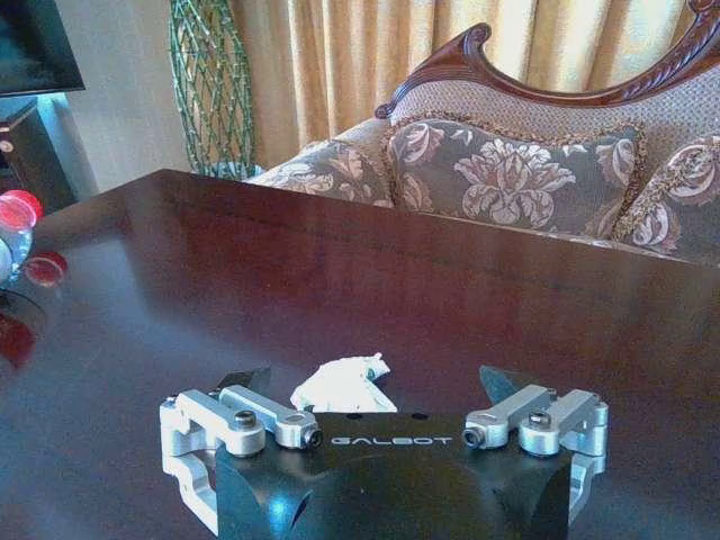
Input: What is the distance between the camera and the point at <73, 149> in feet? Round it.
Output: 7 feet
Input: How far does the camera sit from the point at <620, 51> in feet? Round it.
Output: 5 feet
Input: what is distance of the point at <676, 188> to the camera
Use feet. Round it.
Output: 3 feet
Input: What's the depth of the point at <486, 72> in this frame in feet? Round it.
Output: 5 feet
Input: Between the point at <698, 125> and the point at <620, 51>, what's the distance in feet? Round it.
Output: 2 feet
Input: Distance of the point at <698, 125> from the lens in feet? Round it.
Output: 4 feet
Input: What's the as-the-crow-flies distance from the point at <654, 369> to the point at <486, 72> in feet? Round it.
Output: 4 feet
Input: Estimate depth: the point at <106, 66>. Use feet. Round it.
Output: 7 feet
